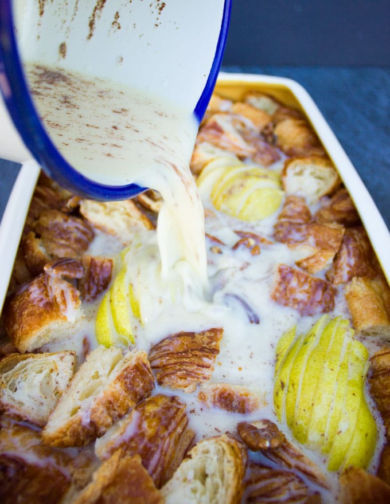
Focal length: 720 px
1. From where this photo was taken, how far away is the spot at x=60, y=91 in inches? Use a full sentence.
In camera coordinates, the spot at x=60, y=91 has a depth of 14.0 inches.
2. Guess how far the croissant piece at x=99, y=396 is from the lens. [inches] Use a full sentence.
The distance from the camera to the croissant piece at x=99, y=396 comes out to 13.7 inches.
3. In this picture, how far from the camera is the pear fan slices at x=325, y=390 in inches? Use a full sentence.
The distance from the camera to the pear fan slices at x=325, y=390 is 13.8 inches.
4. Find the depth of the sliced pear half at x=117, y=312. [inches] Use a full sentence.
The sliced pear half at x=117, y=312 lies at roughly 15.3 inches from the camera.
5. Checking: how far is the yellow pear slice at x=349, y=406 from my camera right now in inches? Use a full sentence.
The distance from the camera to the yellow pear slice at x=349, y=406 comes out to 13.7 inches.
